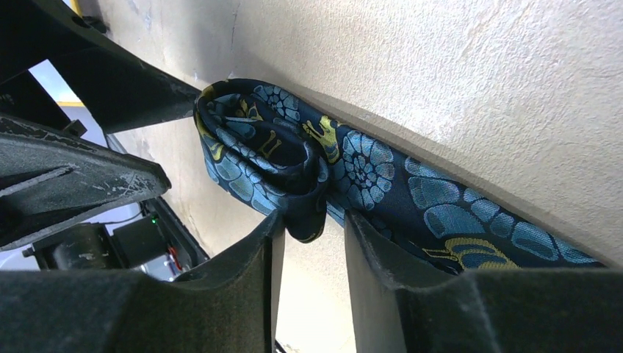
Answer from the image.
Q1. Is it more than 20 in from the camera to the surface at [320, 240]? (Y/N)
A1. N

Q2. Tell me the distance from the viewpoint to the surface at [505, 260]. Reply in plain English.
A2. Maybe 3.7 in.

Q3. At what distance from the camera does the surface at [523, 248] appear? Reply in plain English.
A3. Close to 3.5 in.

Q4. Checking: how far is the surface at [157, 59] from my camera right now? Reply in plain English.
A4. The camera is 11.1 in from the surface at [157, 59].

